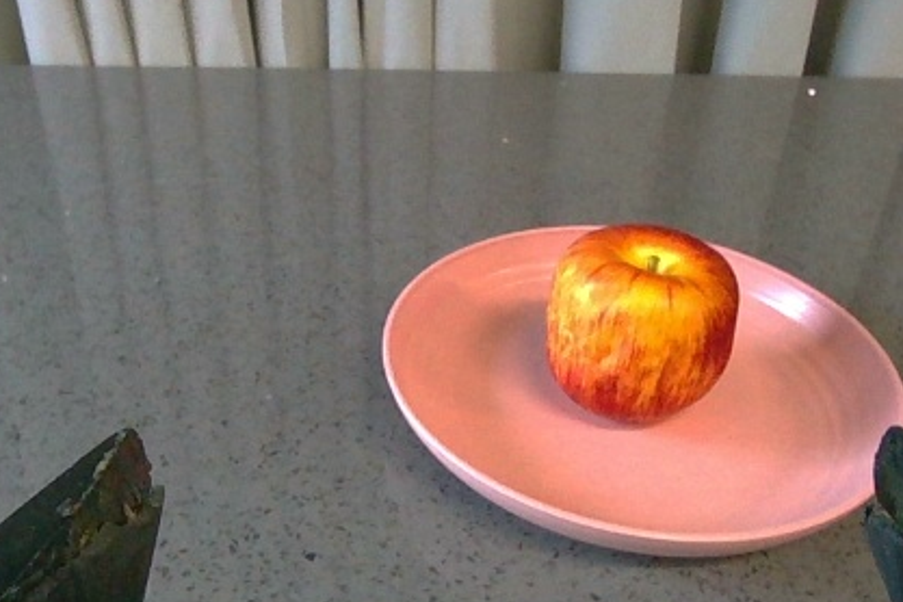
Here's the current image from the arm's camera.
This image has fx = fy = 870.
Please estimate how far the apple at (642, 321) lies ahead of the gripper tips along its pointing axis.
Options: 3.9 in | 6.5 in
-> 6.5 in
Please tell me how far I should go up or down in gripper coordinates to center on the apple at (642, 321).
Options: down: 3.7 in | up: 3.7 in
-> down: 3.7 in
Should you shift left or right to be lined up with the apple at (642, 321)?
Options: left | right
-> right
